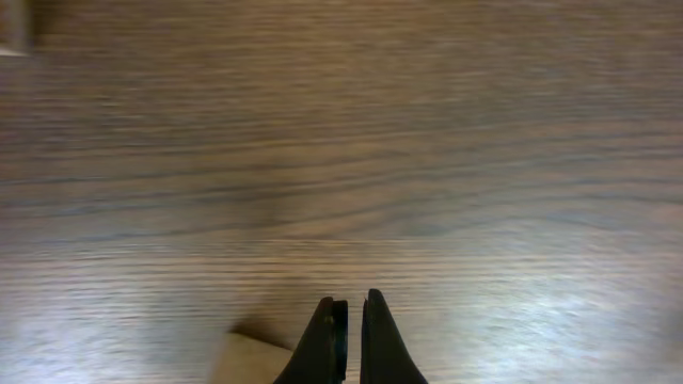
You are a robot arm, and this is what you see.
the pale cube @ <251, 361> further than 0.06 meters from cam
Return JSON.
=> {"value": true}
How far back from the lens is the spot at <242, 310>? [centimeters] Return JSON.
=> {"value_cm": 13.0}
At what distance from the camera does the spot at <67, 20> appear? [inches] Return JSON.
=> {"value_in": 4.3}
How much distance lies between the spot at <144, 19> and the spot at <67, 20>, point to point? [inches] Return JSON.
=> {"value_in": 0.9}
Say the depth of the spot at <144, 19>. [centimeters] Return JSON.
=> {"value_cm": 11.1}
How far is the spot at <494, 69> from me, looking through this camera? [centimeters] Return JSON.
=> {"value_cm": 12.2}
